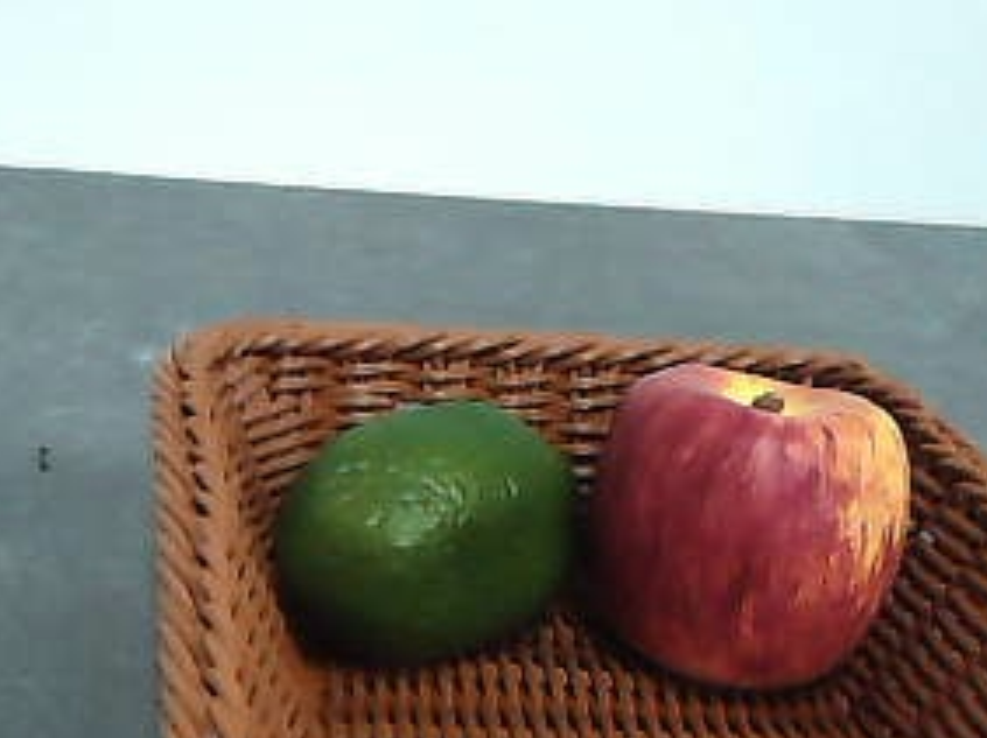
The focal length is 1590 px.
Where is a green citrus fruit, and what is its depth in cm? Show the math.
Pixel: (428, 522)
Opposite edges: (278, 533), (572, 533)
Span in pixels = 572 − 278 = 294 px
Actual span ≈ 6.9 cm
Depth = focal length × actual span ÷ span in pixels = 1590 × 6.9 ÷ 294 = 37.3 cm
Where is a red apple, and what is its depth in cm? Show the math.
Pixel: (747, 512)
Opposite edges: (594, 502), (897, 559)
Span in pixels = √((897 − 594)² + (559 − 502)²) = 308 px
Actual span ≈ 6.7 cm
Depth = focal length × actual span ÷ span in pixels = 1590 × 6.7 ÷ 308 = 34.6 cm
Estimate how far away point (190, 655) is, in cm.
27.5
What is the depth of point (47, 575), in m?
0.415
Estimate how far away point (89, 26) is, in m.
0.677
